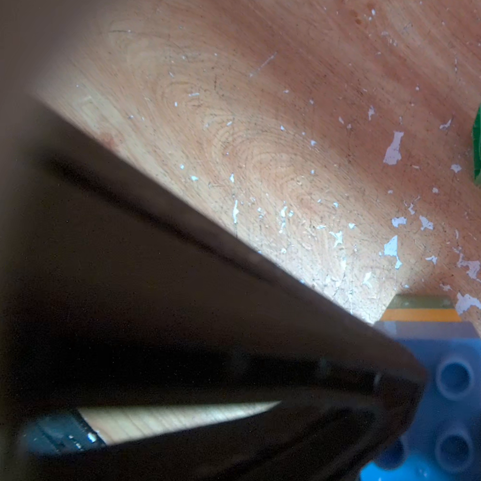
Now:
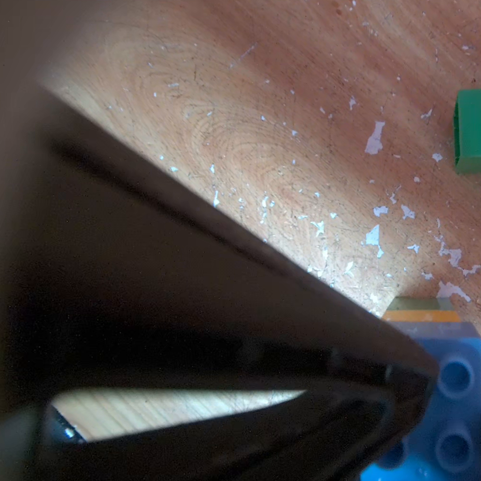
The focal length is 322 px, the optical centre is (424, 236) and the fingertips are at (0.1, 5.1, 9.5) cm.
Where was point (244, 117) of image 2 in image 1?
[263, 127]
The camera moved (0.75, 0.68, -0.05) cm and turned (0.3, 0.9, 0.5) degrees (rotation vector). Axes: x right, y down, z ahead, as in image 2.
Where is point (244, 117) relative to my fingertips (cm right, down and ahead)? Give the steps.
In image 1: (263, 127)
Lens distortion: small
Corrected for the turn = (263, 127) rotated by (-0.3, -0.9, -0.5) degrees = (256, 129)
Shift in x = 256 - 244 = 12 px
Pixels from centre = 256 - 424 = -168 px
Depth = (focal length * move right - pixels from centre * move ahead) / shift = (322 * 0.75 - (-168) * (-0.05)) / 12 = (241.5 - 8.4) / 12 = 233.1 / 12 = 19.4 cm
Right of the camera ≈ -10.8 cm
Down from the camera ≈ -6.7 cm
Offset = (right, down, depth) - fingertips = (-10.8, -6.7, 19.4) - (0.1, 5.1, 9.5) = (-10.9, -11.8, 9.9) cm
Would the fingertips close on that exact spot? no
